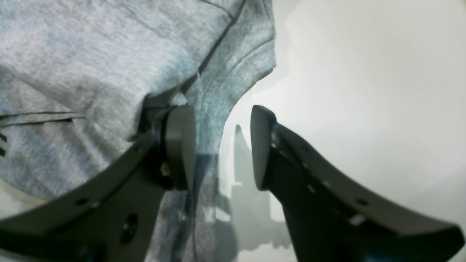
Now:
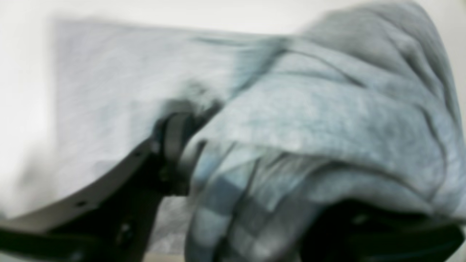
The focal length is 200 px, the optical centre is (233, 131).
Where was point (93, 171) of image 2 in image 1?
out of view
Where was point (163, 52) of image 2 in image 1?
out of view
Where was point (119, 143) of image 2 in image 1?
out of view
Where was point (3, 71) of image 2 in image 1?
out of view
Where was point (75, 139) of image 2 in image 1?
out of view
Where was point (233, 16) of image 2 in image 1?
out of view
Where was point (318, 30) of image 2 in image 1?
out of view
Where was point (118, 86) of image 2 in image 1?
out of view
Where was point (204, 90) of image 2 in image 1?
out of view
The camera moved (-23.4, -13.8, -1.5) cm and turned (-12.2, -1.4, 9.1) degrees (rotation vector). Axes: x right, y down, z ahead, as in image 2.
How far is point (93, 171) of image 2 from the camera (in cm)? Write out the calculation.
Same point in image 1: out of view, so can't triangulate
Depth ≈ 12.6 cm
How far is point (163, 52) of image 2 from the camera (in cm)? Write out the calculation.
Same point in image 1: out of view, so can't triangulate
Depth ≈ 11.1 cm
